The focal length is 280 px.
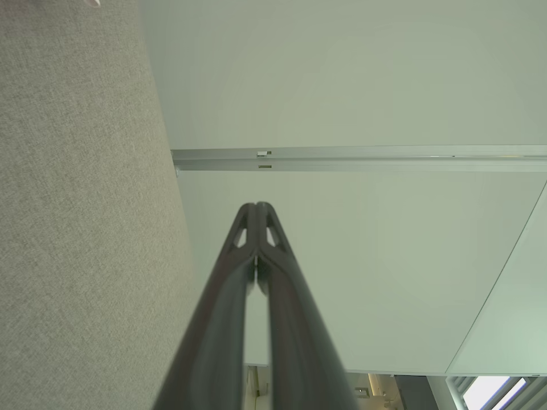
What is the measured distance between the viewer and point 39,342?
6.23 inches

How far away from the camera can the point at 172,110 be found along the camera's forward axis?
64.5cm

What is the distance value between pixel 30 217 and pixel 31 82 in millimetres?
82

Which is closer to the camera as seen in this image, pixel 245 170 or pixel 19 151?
pixel 19 151

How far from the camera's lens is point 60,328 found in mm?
175

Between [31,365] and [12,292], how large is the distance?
50mm

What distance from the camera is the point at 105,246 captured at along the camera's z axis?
0.22 meters

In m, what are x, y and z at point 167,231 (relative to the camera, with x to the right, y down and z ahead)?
(-0.139, 0.035, 0.354)

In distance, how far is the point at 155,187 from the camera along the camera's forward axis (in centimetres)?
31.9

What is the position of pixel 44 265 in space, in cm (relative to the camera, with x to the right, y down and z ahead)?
(-14.5, 3.9, 16.2)

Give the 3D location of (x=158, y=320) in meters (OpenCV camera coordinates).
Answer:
(-0.139, 0.140, 0.328)

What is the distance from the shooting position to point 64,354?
179 mm

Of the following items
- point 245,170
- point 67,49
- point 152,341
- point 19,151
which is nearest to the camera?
point 19,151

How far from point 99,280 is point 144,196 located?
10.5 cm

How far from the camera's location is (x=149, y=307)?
0.30m

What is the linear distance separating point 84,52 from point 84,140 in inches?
2.66

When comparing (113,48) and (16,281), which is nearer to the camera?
(16,281)

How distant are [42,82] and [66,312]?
0.15 m

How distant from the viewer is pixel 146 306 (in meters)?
0.29

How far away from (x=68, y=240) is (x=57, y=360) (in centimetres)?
8.2

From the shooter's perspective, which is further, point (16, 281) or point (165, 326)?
point (165, 326)

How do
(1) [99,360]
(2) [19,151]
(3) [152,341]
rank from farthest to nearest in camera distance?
(3) [152,341] > (1) [99,360] > (2) [19,151]

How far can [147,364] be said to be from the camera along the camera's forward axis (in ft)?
0.99
